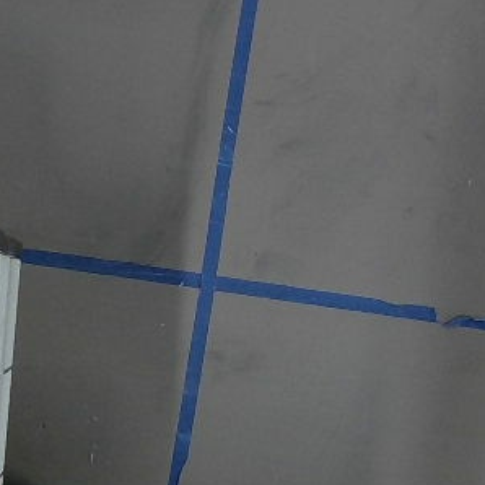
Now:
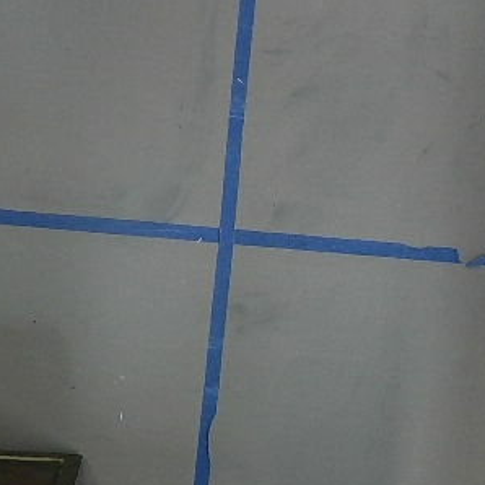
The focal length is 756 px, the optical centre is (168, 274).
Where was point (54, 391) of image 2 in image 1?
[25, 429]
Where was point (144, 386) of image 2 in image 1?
[116, 428]
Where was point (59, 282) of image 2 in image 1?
[37, 319]
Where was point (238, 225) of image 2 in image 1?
[220, 272]
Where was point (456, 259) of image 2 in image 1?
[433, 318]
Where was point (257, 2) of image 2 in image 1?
[252, 53]
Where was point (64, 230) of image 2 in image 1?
[45, 267]
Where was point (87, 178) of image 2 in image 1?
[72, 216]
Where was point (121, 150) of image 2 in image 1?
[108, 190]
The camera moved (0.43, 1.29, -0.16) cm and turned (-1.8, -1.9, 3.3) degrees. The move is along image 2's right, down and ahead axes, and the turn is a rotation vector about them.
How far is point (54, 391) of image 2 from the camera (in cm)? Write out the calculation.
Match in image 1: (25, 429)
Lens distortion: small
Without the rotation = (25, 429) rotated by (1.8, 1.9, -3.3) degrees = (60, 411)
Parallax in y = 411 - 391 = 20 px
Pixels from centre = 411 - 274 = 137 px
Depth = (focal length * move down - pixels from centre * move ahead) / parallax = (756 * 1.29 - 137 * (-0.16)) / 20 = (975.24 - (-21.92)) / 20 = 997.16 / 20 = 49.9 cm
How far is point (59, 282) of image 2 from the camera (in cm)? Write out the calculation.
Match in image 1: (37, 319)
Lens distortion: small
Without the rotation = (37, 319) rotated by (1.8, 1.9, -3.3) degrees = (65, 302)
Parallax in y = 302 - 282 = 20 px
Pixels from centre = 302 - 274 = 28 px
Depth = (focal length * move down - pixels from centre * move ahead) / parallax = (756 * 1.29 - 28 * (-0.16)) / 20 = (975.24 - (-4.48)) / 20 = 979.72 / 20 = 49.0 cm
